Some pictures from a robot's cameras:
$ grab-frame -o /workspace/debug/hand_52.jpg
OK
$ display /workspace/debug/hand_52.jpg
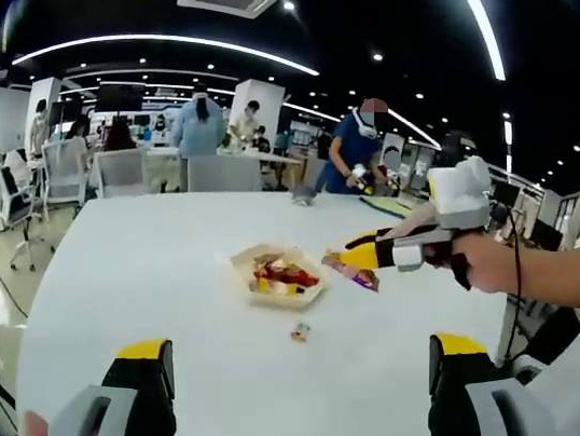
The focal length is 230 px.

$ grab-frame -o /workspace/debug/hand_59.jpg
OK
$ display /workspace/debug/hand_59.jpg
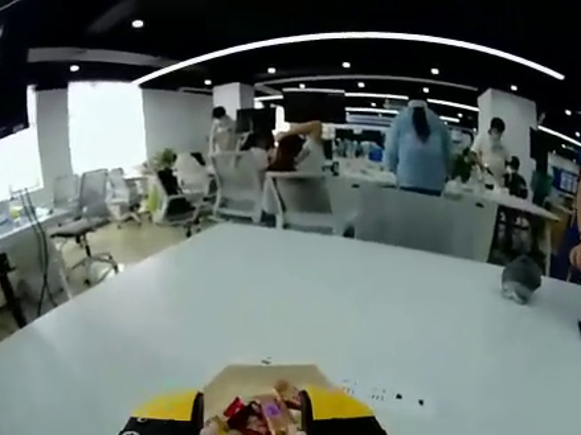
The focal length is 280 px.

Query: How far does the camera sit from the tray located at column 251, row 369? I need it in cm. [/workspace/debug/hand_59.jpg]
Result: Approx. 31.3 cm
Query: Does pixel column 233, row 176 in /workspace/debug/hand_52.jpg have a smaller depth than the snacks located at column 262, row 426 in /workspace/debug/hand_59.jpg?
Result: No
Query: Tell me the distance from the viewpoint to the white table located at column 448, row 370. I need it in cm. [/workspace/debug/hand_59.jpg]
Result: Approx. 33.3 cm
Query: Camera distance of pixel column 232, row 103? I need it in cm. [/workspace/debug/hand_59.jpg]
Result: Approx. 579.8 cm
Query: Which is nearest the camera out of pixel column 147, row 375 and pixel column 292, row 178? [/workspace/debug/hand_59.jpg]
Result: Pixel column 147, row 375
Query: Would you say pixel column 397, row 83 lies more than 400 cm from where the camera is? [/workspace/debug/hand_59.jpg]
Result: Yes
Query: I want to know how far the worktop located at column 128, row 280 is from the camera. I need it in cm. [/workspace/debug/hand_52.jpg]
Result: Approx. 36.9 cm
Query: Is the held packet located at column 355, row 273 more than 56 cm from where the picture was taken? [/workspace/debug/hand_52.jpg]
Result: No
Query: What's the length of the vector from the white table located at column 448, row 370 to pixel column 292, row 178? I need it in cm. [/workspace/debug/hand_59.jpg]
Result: Approx. 151.0 cm
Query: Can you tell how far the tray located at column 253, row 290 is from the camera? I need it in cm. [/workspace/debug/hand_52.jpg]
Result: Approx. 41.7 cm
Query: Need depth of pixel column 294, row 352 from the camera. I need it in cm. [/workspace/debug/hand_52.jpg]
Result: Approx. 30.5 cm
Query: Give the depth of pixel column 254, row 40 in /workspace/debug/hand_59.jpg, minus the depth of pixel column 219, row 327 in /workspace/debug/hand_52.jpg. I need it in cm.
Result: 323.9 cm
